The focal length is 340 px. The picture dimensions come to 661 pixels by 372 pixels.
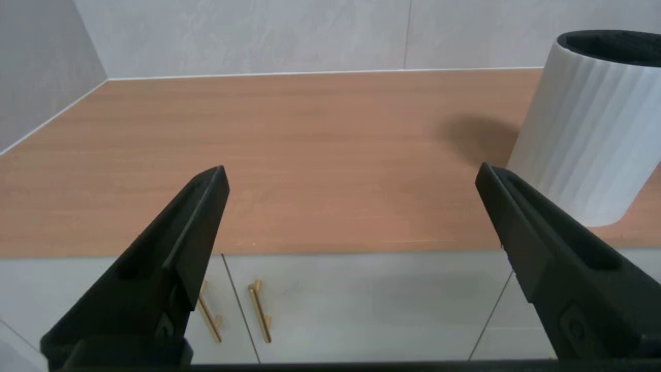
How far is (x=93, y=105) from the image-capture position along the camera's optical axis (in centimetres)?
74.8

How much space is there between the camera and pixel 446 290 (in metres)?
0.497

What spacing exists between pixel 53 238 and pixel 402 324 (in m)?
0.529

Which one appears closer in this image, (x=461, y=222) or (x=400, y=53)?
(x=461, y=222)

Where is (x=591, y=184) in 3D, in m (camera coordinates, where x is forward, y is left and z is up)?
(0.381, -0.302, 0.007)

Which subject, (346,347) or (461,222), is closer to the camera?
(461,222)

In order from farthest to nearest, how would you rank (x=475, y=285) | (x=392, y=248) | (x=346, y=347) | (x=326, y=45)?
1. (x=326, y=45)
2. (x=346, y=347)
3. (x=475, y=285)
4. (x=392, y=248)

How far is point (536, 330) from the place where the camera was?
23.22 inches

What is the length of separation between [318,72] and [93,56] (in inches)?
21.26

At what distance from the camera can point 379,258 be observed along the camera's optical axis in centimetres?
44.0

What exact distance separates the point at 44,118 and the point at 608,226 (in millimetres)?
983

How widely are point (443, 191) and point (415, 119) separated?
0.750 ft

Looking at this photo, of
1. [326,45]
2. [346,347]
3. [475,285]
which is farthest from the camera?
[326,45]

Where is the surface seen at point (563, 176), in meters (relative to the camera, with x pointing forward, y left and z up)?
(0.393, -0.278, 0.017)

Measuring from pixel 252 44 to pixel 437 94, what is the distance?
461 mm

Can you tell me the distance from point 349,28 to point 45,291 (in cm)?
78.0

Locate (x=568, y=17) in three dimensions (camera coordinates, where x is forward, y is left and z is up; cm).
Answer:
(78.7, -57.1, 41.3)

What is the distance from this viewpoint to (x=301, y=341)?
61.2 centimetres

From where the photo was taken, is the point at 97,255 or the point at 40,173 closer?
the point at 97,255

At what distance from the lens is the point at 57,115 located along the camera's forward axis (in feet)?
2.293

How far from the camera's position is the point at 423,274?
46.5 cm

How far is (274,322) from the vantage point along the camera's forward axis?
56.3cm

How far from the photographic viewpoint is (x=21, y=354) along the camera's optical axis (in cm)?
62.0
